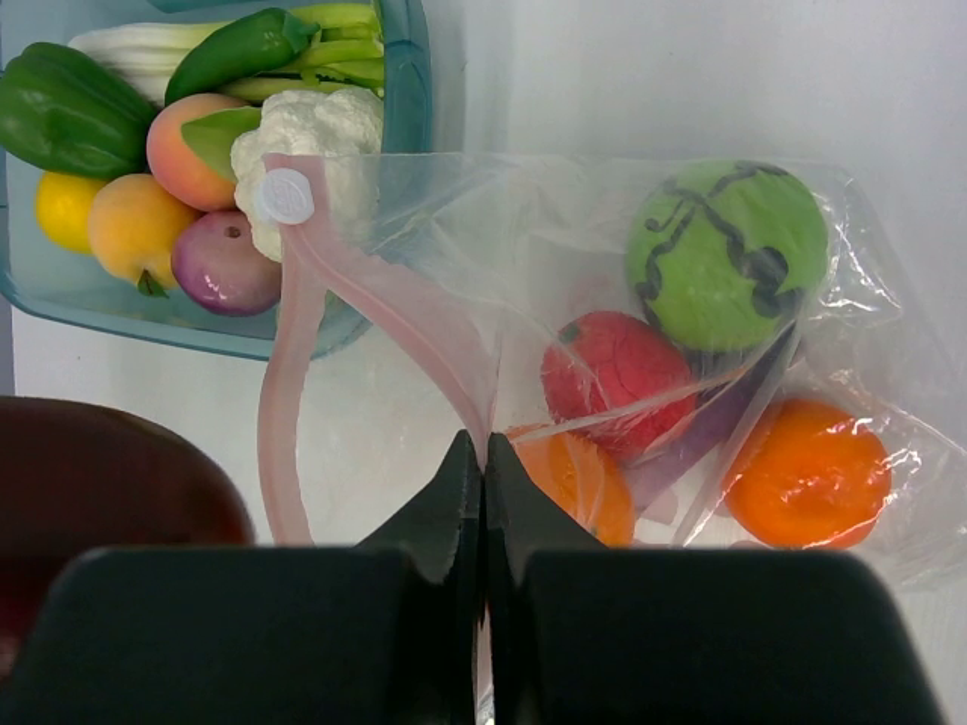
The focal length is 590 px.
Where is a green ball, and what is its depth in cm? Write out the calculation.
Pixel: (729, 257)
Edge pixels: (656, 321), (797, 180)
Size in pixels = sqrt((797 - 656)^2 + (321 - 180)^2) = 199 px
True size ≈ 8.8 cm
Depth = focal length * true size / size in pixels = 590 * 8.8 / 199 = 26.1 cm
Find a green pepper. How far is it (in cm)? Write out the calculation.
Pixel: (68, 106)
Edge pixels: (65, 172), (85, 54)
Size in pixels = sqrt((85 - 65)^2 + (172 - 54)^2) = 120 px
True size ≈ 7.9 cm
Depth = focal length * true size / size in pixels = 590 * 7.9 / 120 = 38.8 cm
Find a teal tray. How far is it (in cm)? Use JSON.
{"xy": [401, 144], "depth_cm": 31.1}
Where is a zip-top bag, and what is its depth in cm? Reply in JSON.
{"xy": [499, 227], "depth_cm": 36.9}
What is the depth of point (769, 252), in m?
0.254
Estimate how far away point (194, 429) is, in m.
0.490
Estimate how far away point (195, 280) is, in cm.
37.7
